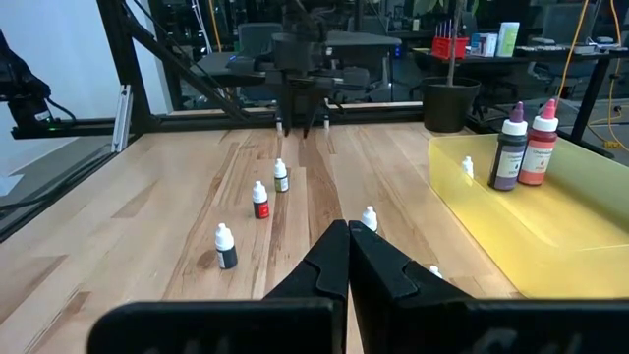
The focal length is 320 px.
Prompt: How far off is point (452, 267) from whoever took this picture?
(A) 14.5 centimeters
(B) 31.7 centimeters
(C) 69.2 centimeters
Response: B

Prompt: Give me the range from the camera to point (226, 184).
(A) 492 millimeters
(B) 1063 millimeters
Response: A

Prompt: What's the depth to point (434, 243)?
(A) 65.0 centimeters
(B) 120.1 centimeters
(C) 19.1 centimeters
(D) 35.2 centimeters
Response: D

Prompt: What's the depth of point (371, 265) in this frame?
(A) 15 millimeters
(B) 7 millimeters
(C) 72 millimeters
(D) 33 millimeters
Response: C

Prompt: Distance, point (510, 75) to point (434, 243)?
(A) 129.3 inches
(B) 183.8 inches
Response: A

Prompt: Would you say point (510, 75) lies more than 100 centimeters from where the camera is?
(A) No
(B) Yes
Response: B

